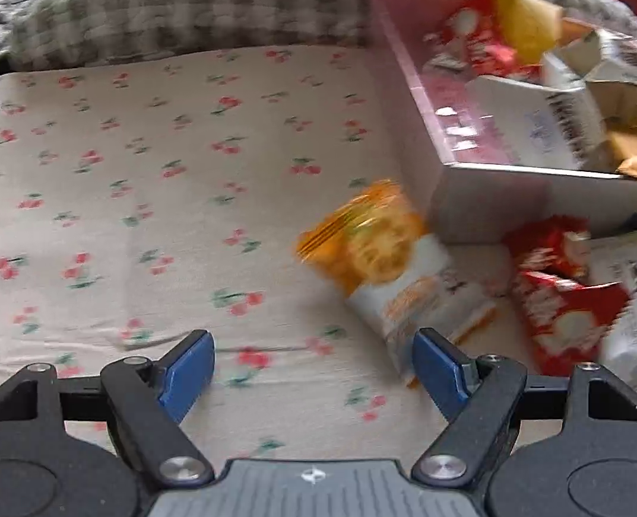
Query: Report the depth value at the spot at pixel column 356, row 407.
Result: 152 millimeters
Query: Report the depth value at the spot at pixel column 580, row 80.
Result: 205 millimeters
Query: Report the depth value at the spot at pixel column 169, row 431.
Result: 71 millimeters
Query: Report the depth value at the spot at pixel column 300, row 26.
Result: 288 millimeters
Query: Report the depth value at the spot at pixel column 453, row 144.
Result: 193 millimeters
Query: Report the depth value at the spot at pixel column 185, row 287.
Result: 179 millimeters
